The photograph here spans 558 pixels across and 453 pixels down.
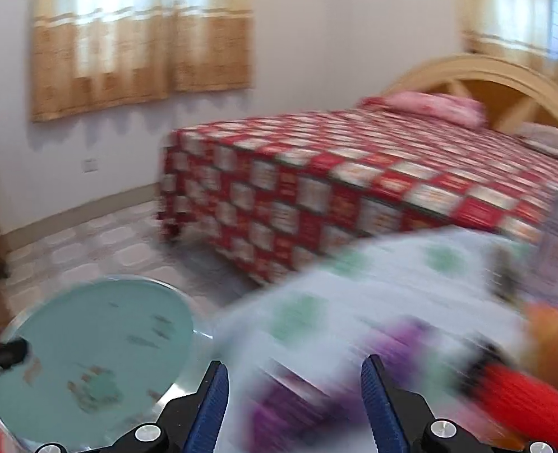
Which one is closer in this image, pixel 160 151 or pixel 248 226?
pixel 248 226

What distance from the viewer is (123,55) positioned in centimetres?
175.2

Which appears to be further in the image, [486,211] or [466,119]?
[466,119]

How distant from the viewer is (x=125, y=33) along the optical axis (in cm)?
169.9

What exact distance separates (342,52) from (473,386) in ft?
10.699

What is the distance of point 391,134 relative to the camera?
1302 mm

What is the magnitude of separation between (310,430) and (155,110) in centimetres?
228.4

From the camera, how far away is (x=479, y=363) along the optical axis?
8.17 inches

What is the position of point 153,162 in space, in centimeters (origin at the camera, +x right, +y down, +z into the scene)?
(-84.9, -45.4, 224.1)

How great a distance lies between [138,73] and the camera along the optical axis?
186.7 cm

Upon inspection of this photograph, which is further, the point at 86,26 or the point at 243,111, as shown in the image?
the point at 243,111

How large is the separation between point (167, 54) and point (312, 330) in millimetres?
2186

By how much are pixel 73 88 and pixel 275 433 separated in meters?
2.101

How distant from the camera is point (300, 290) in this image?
320 millimetres

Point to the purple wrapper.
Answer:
(296, 405)

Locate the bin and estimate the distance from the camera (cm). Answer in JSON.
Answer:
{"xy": [100, 355], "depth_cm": 37.0}

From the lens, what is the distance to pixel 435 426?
0.213 ft

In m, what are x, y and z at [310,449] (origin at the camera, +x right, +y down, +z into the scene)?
(0.018, 0.129, 0.171)

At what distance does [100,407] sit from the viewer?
0.373m
